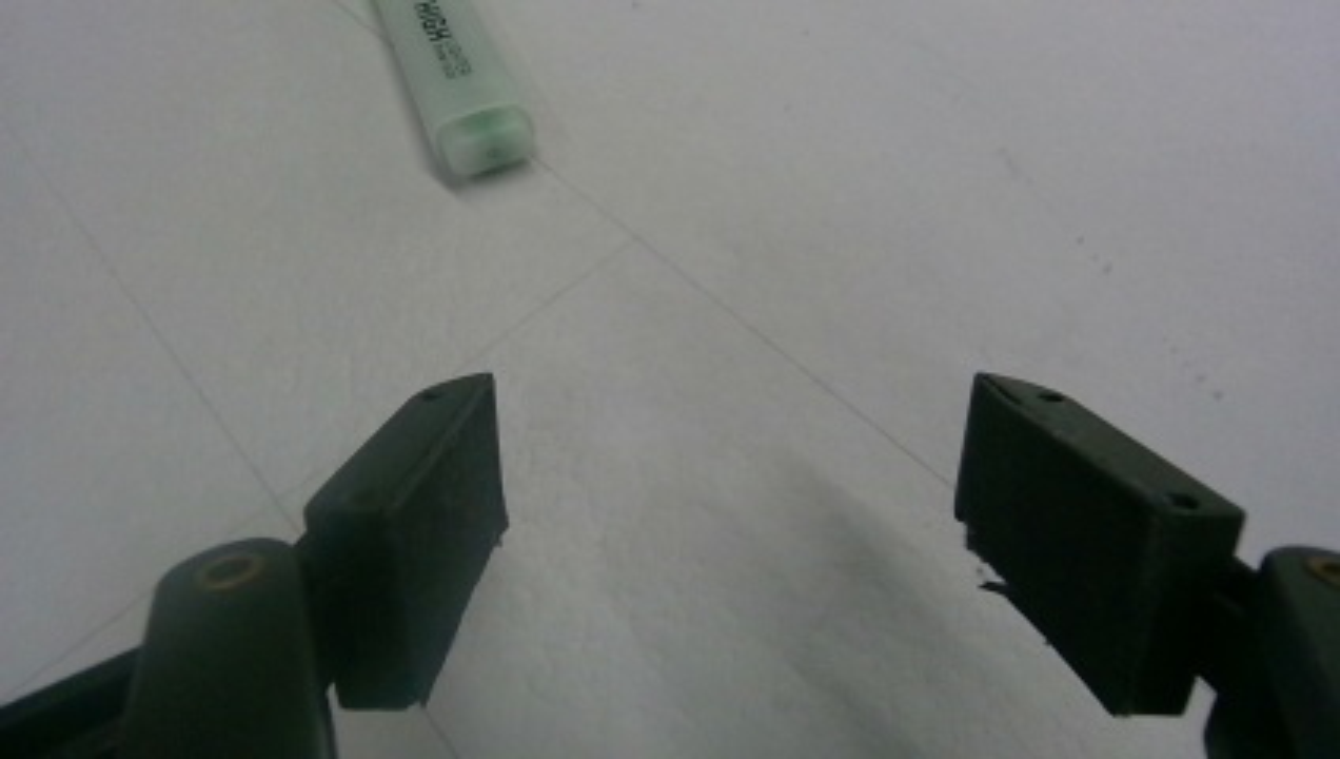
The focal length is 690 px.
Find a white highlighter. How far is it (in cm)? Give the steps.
Location: (462, 90)
Edges: (411, 96), (499, 60)
Size in pixels = sqrt((499 - 411)^2 + (96 - 60)^2) = 95 px
True size: about 2.4 cm
Distance = focal length * true size / size in pixels = 690 * 2.4 / 95 = 17.4 cm
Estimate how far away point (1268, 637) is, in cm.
6.0
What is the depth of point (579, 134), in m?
0.180
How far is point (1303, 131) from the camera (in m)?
0.186
